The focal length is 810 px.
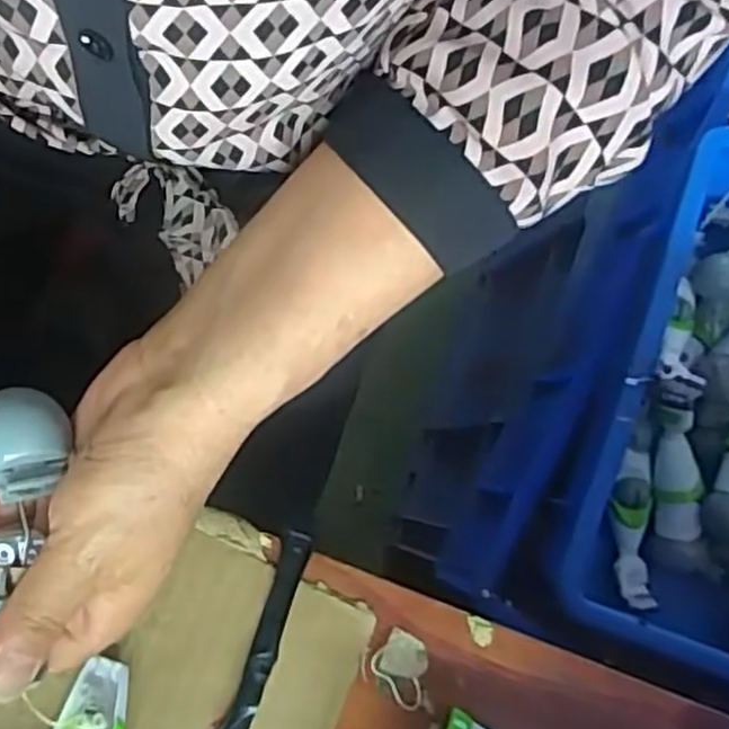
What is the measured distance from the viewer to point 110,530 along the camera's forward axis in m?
0.240

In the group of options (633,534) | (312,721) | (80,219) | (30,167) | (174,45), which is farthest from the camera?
(633,534)

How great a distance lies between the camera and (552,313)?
837 mm

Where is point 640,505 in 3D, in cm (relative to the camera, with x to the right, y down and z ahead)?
(19.4, 10.0, 67.1)

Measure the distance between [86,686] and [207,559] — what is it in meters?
0.063

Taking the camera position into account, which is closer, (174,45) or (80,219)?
(174,45)

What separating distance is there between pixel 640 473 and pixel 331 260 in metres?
0.475

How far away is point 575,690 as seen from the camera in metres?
0.353

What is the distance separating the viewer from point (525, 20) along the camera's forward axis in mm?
257

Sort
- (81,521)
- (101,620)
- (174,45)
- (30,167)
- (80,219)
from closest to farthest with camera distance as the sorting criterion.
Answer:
(174,45) → (81,521) → (101,620) → (30,167) → (80,219)

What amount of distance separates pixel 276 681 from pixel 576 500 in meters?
0.377

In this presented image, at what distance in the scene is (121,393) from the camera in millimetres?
257

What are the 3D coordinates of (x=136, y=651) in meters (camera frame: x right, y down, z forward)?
(-0.086, 0.106, 0.301)

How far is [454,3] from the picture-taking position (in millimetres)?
271

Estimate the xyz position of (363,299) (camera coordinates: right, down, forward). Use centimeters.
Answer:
(-0.2, -2.1, 26.2)

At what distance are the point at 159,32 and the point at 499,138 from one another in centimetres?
11.0

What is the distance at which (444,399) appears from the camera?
106.2cm

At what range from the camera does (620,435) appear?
62.7 centimetres

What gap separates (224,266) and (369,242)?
1.96 inches

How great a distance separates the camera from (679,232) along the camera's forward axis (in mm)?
647

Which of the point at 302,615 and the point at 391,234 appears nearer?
the point at 391,234

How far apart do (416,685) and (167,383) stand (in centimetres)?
16.0

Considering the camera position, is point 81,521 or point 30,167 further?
point 30,167
